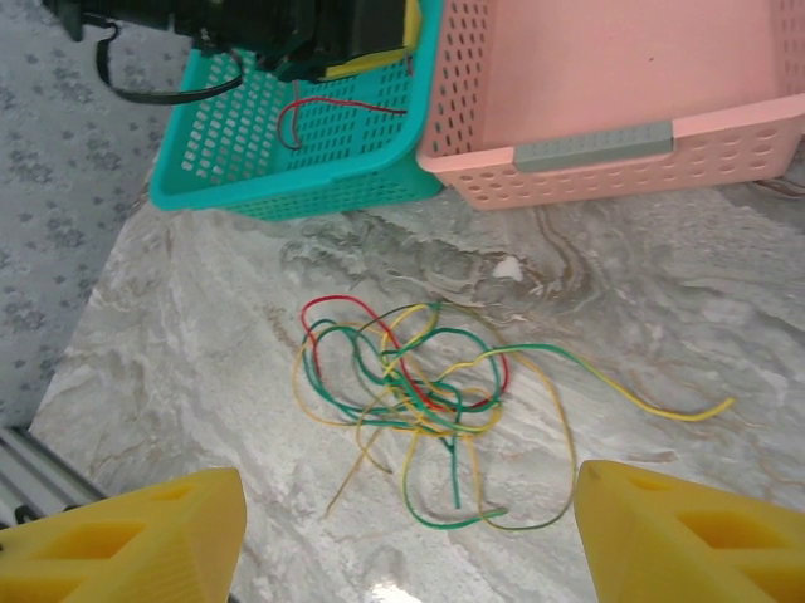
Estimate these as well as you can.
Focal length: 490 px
Along the approach direction, how far must the gripper still advance to reach the pink basket at (x=566, y=99)?
Answer:
About 0.323 m.
vertical gripper-frame offset to the pink basket at (x=566, y=99)?
Answer:
0.053 m up.
How far left or right should I steer the arm to line up with the pink basket at (x=566, y=99)?
Answer:
0.121 m to the right.
What's the along-axis gap between the gripper tips and the teal basket at (x=222, y=160)?
Answer:
About 0.398 m.
